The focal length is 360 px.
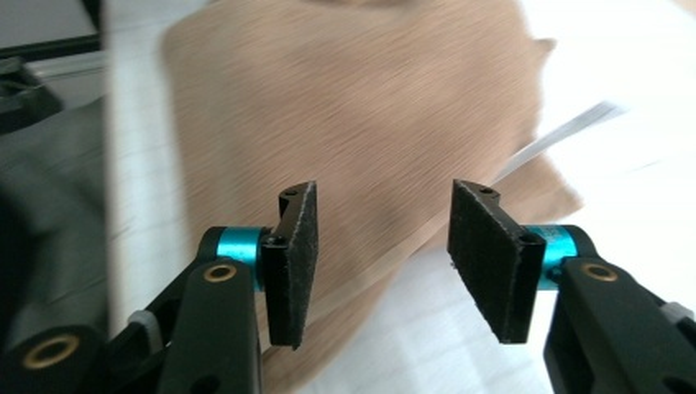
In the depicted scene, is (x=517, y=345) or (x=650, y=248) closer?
(x=517, y=345)

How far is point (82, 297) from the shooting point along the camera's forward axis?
0.827 feet

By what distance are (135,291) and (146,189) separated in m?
0.063

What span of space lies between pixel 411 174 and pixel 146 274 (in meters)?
0.149

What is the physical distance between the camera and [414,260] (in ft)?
0.648

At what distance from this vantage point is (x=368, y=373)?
16.7 cm

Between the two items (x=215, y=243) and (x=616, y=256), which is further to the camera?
(x=616, y=256)

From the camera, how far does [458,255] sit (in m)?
0.106

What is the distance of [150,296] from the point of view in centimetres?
18.3

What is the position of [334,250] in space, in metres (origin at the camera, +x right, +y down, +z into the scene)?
(-0.007, 0.026, 0.174)

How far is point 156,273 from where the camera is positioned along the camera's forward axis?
7.45 inches

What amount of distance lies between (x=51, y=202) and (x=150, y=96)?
125 millimetres

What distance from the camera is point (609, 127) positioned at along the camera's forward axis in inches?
10.00

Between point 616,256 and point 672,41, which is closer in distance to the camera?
point 616,256

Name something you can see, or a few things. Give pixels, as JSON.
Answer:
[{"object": "thin white strip", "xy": [567, 127]}]

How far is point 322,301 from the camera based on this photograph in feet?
0.566

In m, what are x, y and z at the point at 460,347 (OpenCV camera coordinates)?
(0.055, 0.074, 0.174)

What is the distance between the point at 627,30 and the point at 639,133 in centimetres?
13.2
